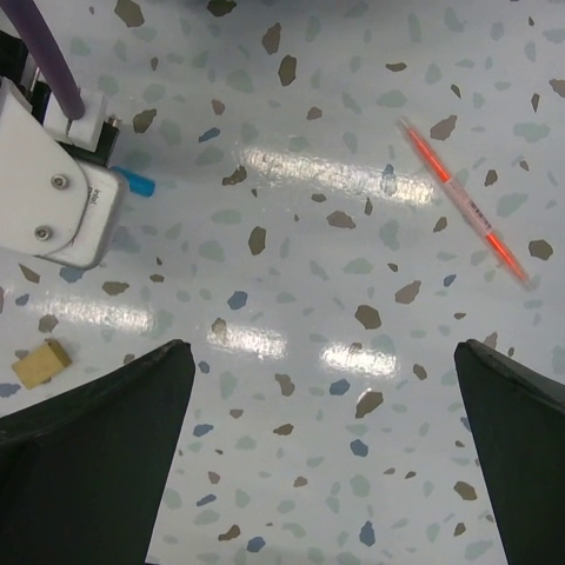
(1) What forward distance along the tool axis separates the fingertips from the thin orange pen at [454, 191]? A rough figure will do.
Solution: 18 cm forward.
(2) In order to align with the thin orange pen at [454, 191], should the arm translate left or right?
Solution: Right for the thin orange pen at [454, 191].
